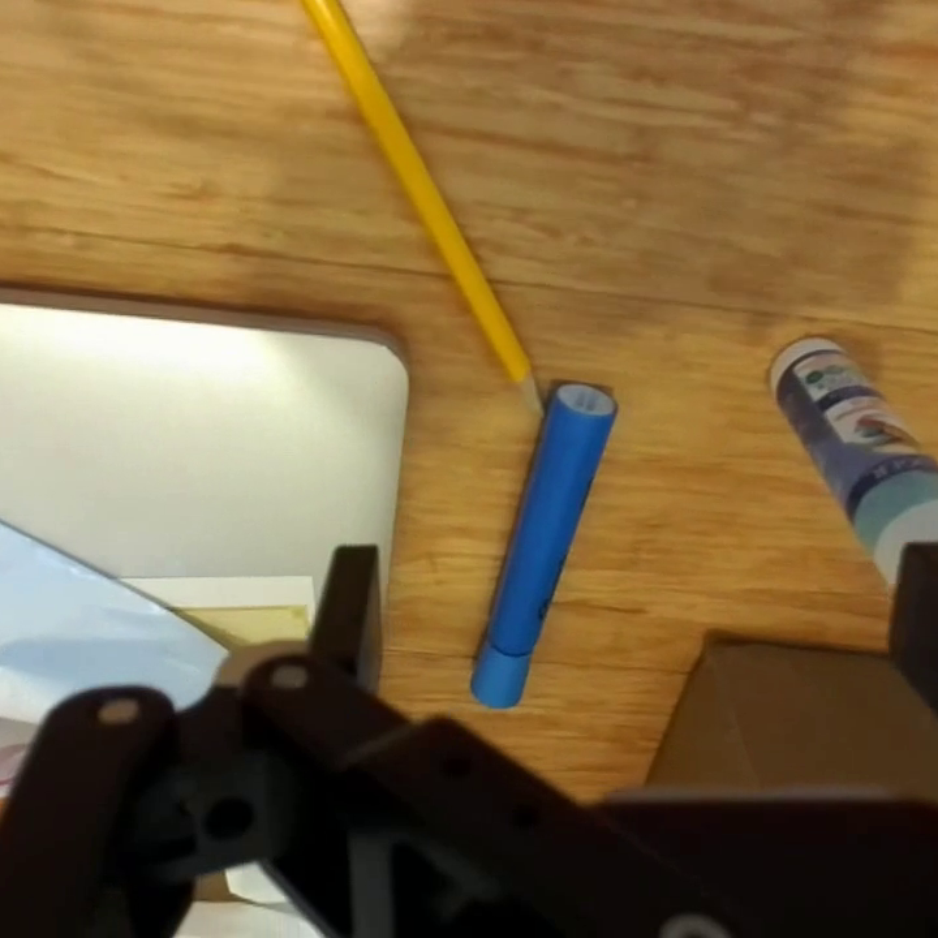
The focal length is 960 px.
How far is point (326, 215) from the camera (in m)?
0.242
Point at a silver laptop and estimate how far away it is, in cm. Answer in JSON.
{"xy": [138, 392], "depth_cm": 25.4}
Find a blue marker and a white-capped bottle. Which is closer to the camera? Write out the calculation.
Blue marker: at (547, 542), depth ≈ 28.2 cm
White-capped bottle: at (880, 456), depth ≈ 21.5 cm
Depths: 21.5 < 28.2
Closer to the camera: white-capped bottle
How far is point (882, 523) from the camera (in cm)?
20.7
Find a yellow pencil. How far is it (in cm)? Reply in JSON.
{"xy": [438, 210], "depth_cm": 23.7}
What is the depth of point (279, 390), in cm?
25.5
